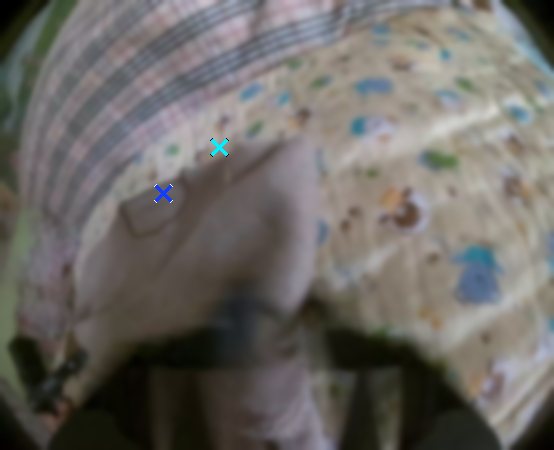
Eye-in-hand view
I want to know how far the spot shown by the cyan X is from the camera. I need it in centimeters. The image puts the spot shown by the cyan X at a depth of 23.8 centimeters.
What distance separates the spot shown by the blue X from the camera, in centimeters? The spot shown by the blue X is at a depth of 25.4 centimeters.
